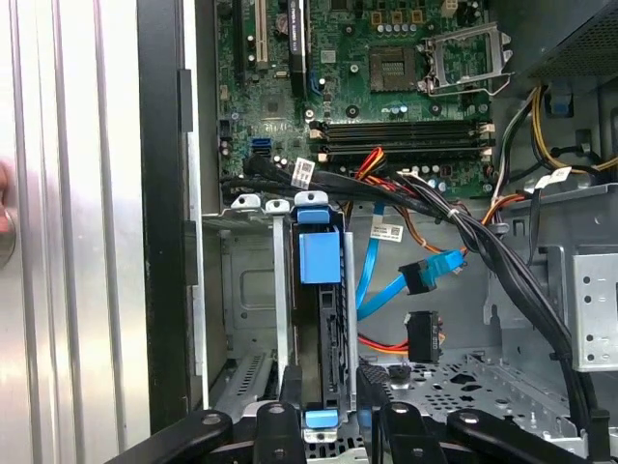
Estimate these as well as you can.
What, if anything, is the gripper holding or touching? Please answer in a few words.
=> Apparently a black part with blue tabs.
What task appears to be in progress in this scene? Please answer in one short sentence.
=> A robot appears to be working on the internal components of an open desktop computer.
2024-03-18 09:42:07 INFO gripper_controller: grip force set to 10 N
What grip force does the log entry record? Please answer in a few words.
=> 10 N
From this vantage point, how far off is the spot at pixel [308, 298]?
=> 8.1 in
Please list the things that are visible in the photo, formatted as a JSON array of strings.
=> ["computer case", "green motherboard", "memory slots", "CPU socket", "black cables", "blue cables", "red, orange and yellow wires", "black connectors", "blue plastic tabs", "metal brackets", "white labels", "black gripper", "ribbed metal surface"]
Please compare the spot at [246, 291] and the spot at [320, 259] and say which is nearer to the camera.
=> the spot at [320, 259]
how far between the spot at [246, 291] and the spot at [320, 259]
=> 6.7 in
